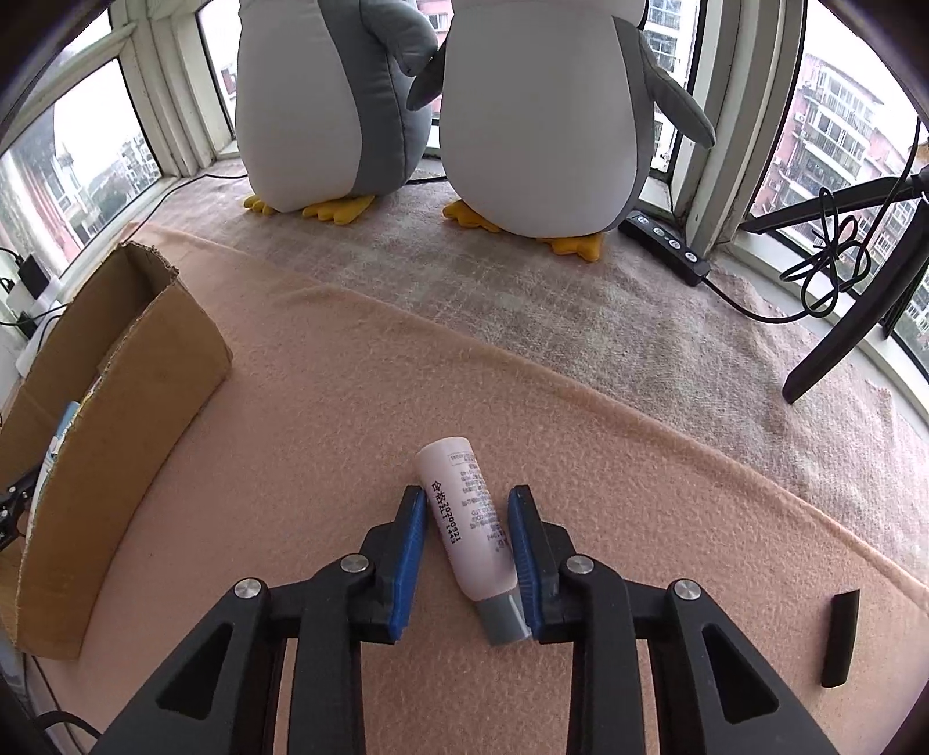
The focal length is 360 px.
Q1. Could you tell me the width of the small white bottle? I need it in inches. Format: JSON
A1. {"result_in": 0.8}

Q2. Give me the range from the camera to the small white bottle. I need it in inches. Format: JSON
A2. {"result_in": 4.3}

